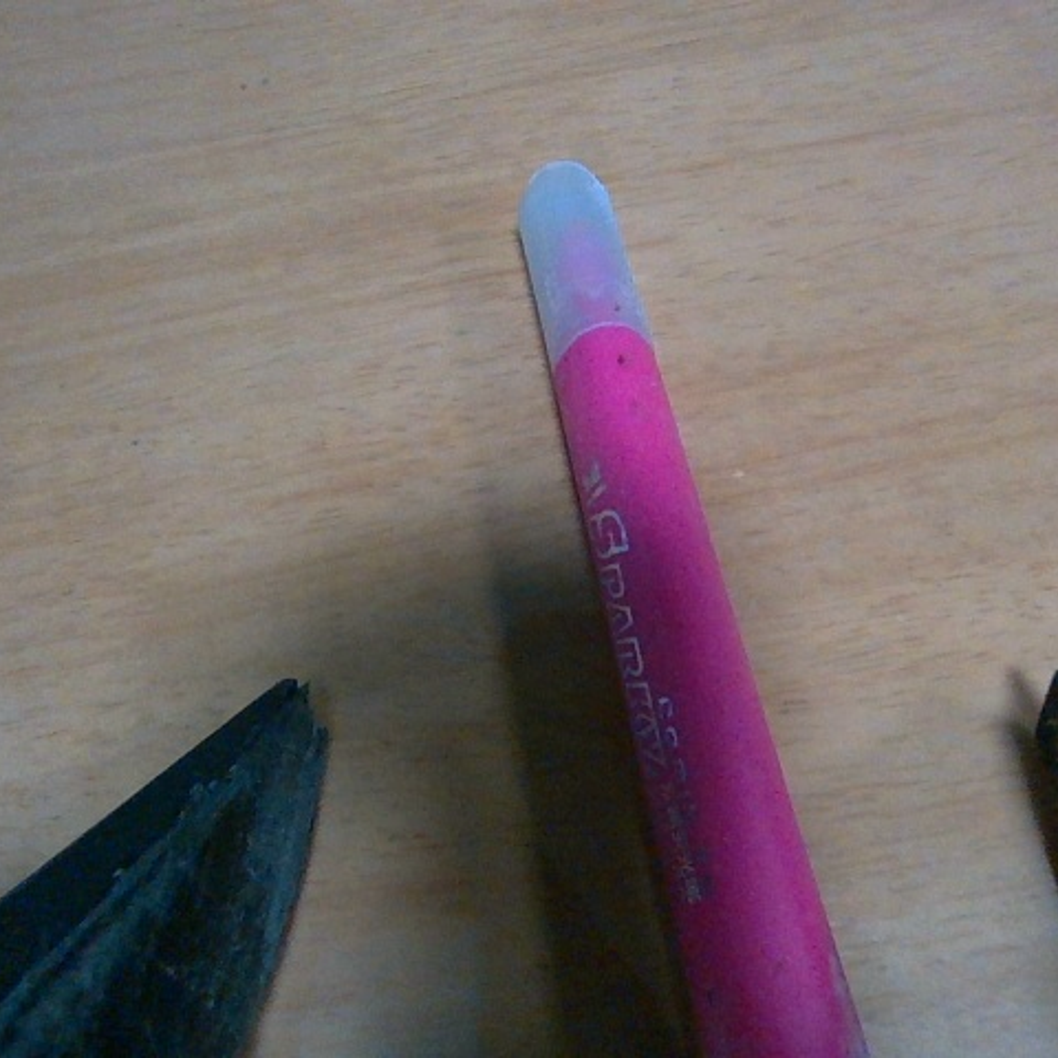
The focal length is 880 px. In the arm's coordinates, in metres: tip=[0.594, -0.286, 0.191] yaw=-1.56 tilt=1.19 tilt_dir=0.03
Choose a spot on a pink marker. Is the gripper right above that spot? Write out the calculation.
Pink marker: at (770, 997)
Spot straight below the gripper: (657, 726)
Gap right in the picture ≈ 0.009 m
Gap up in the picture ≈ -0.029 m
Picture right, in the arm's axes = (cos(yaw), sin(yaw)) = (cos(-1.56), sin(-1.56)) = (0.011, -1.000)
Picture up, in the arm's axes = (-sin(yaw), cos(yaw)) = (1.000, 0.011)
Move = gap right · picture right + gap up · picture up = 0.009 · (0.011, -1.000) + (-0.029) · (1.000, 0.011) = (-0.029, -0.009) m
Goal = tip + move = (0.594, -0.286) + (-0.029, -0.009) = (0.565, -0.295) m
Distance to move = √((-0.029)² + (-0.009)²) = 0.030 m
Lined up (within 0.02 m)? 0.030 ≥ 0.02, so no
